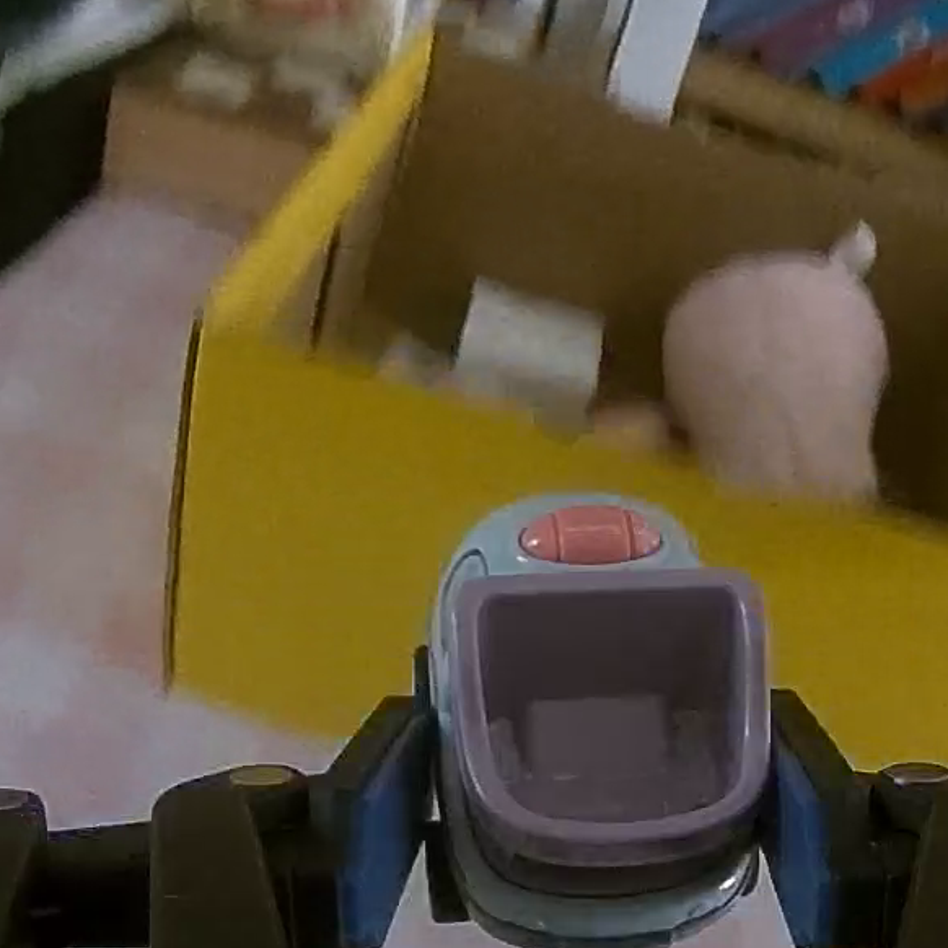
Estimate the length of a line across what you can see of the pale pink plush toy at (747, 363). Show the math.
True size ≈ 7.7 cm
Opposite edges: (663, 363), (886, 363)
Apparent size = 886 - 663 = 223 px
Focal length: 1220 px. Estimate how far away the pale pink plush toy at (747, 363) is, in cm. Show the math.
Depth = focal length · true size / apparent size = 1220 · 7.7 / 223 = 42.1 cm
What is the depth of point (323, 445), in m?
0.252
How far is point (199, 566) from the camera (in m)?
0.276
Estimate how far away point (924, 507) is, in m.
0.459
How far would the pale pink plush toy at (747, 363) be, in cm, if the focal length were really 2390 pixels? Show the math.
Depth = focal length · true size / apparent size = 2390 · 7.7 / 223 = 82.5 cm
